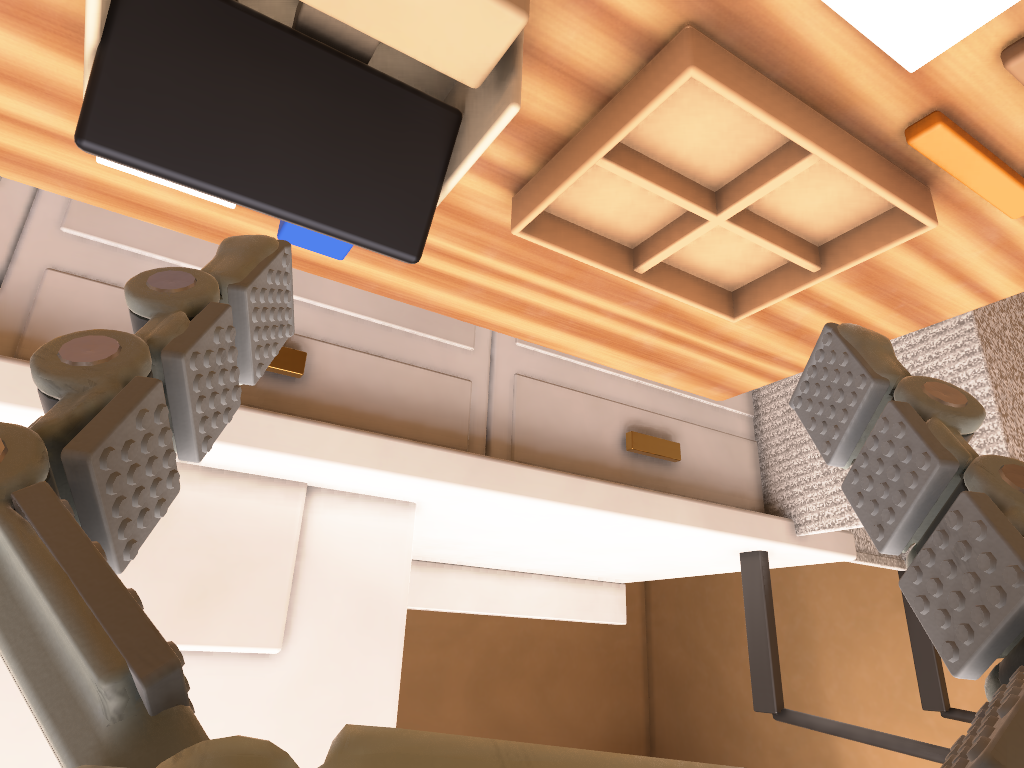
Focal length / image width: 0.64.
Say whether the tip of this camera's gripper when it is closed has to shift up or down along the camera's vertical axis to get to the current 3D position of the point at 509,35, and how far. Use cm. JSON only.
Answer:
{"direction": "up", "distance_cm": 14.4}

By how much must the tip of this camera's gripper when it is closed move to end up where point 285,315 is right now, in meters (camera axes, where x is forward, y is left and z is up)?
(-0.005, 0.059, 0.002)

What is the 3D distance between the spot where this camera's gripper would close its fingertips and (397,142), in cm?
24.6

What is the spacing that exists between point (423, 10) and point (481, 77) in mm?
43

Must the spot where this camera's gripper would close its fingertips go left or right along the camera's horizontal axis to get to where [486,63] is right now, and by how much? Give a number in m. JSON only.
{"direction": "left", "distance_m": 0.022}

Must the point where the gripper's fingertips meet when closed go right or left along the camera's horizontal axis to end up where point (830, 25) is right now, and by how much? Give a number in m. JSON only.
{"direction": "right", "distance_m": 0.162}

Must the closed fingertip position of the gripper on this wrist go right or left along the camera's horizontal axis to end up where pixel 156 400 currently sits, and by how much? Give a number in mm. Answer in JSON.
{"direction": "left", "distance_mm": 60}

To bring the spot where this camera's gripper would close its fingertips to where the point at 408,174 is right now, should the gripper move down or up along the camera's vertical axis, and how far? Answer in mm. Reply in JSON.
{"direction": "up", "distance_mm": 101}

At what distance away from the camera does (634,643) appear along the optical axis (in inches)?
124.14

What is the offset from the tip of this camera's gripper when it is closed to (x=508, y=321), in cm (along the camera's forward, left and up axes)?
(53.8, 1.3, 5.2)

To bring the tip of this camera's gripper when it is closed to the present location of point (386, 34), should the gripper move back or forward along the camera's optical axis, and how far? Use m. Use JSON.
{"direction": "forward", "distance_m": 0.152}

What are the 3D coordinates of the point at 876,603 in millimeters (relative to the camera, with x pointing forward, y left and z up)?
(2316, -1274, -767)

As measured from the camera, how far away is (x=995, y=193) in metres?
0.457

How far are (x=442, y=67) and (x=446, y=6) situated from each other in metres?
0.033

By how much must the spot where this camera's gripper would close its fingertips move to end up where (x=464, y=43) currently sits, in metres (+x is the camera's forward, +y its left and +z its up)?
(0.154, 0.031, 0.143)

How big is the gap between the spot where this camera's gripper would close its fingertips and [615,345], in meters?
0.590

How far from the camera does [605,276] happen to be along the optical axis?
0.599 m

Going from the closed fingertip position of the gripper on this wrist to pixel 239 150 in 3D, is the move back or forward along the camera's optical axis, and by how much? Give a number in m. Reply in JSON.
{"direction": "forward", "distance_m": 0.173}

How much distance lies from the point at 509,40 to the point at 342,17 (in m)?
0.075

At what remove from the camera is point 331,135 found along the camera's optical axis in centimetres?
33.9
